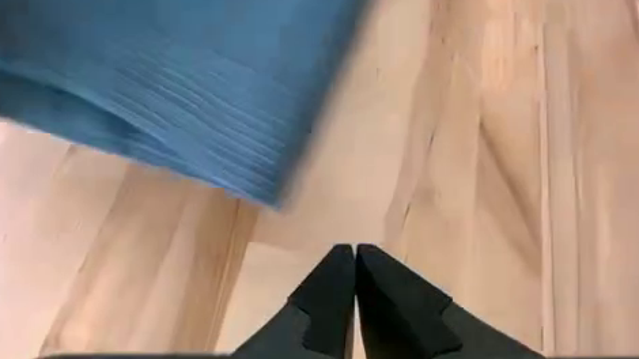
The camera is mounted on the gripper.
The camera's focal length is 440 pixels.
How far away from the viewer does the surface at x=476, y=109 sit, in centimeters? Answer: approx. 34.9 centimeters
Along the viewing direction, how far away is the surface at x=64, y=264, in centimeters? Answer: approx. 27.2 centimeters
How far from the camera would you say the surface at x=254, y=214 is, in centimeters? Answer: approx. 29.5 centimeters
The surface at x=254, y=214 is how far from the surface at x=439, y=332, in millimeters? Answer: approx. 240 millimeters
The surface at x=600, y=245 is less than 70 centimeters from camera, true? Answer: yes
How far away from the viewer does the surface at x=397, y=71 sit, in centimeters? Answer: approx. 36.5 centimeters
